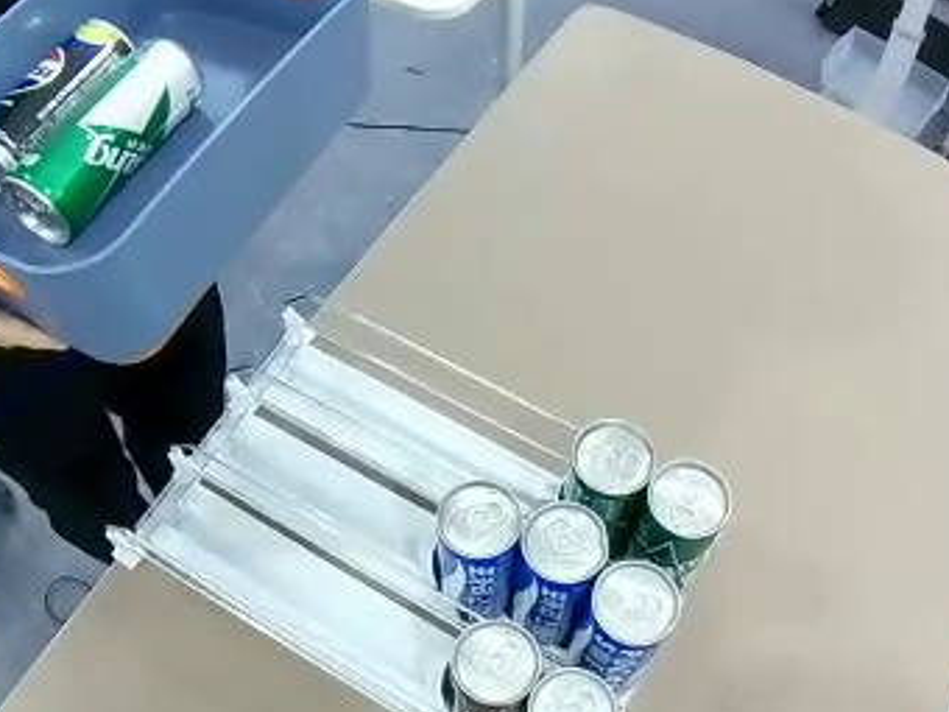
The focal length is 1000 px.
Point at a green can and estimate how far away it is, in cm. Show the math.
Position in the image: (682, 523)
Edges: (645, 496), (716, 535)
Apparent size = √((716 - 645)² + (535 - 496)²) = 81 px
True size ≈ 4.9 cm
Depth = focal length · true size / apparent size = 1000 · 4.9 / 81 = 60.5 cm
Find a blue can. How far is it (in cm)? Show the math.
Position in the image: (565, 545)
Edges: (519, 561), (589, 587)
Apparent size = √((589 - 519)² + (587 - 561)²) = 75 px
True size ≈ 4.4 cm
Depth = focal length · true size / apparent size = 1000 · 4.4 / 75 = 58.7 cm
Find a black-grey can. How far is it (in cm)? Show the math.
Position in the image: (495, 663)
Edges: (451, 664), (530, 693)
Apparent size = √((530 - 451)² + (693 - 664)²) = 84 px
True size ≈ 4.8 cm
Depth = focal length · true size / apparent size = 1000 · 4.8 / 84 = 57.1 cm
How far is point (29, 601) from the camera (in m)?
1.700
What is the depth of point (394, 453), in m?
0.765
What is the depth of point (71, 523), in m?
1.193
